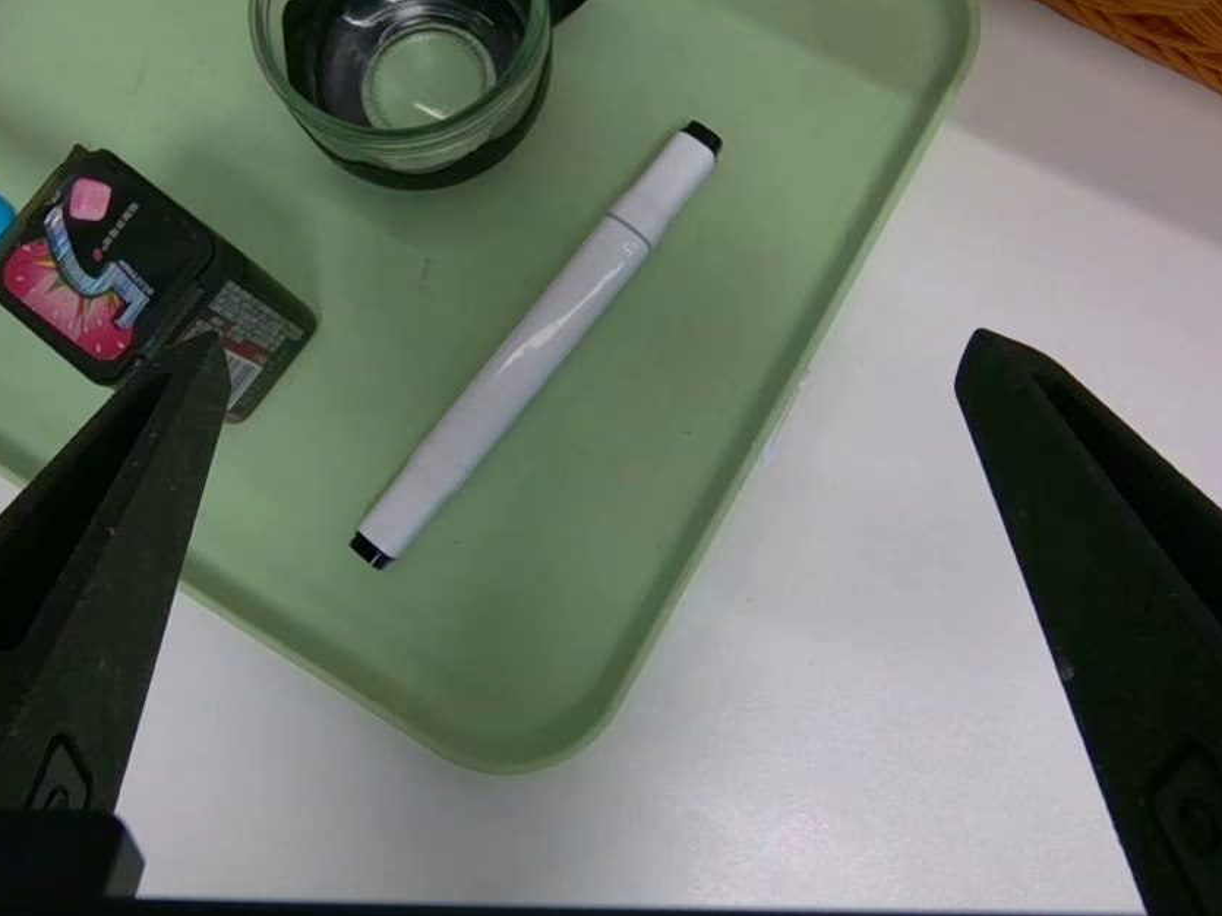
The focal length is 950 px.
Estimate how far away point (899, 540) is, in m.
0.262
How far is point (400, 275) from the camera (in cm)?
28.2
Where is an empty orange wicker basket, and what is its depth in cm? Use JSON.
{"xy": [1175, 3], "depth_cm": 24.1}
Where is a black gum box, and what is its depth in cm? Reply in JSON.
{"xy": [129, 267], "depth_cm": 20.4}
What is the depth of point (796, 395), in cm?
27.0
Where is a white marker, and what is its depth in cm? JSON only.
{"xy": [537, 337], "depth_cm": 26.2}
